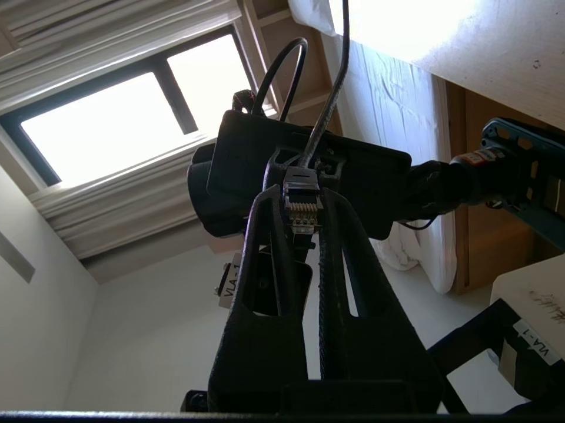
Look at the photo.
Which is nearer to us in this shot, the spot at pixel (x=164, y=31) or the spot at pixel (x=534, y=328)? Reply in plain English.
Closer: the spot at pixel (x=534, y=328)
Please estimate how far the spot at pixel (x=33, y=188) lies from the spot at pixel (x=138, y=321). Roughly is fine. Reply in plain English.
approx 1.2 metres
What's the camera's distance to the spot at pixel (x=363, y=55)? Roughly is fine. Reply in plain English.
About 1.9 metres.
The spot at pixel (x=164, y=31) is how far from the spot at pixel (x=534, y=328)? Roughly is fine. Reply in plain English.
About 2.4 metres apart.
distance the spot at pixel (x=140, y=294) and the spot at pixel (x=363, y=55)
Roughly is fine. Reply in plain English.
~2.2 metres
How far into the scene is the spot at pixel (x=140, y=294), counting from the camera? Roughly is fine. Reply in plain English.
2.8 metres or so.
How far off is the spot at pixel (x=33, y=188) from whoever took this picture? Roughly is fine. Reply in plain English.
It's 2.6 metres away.
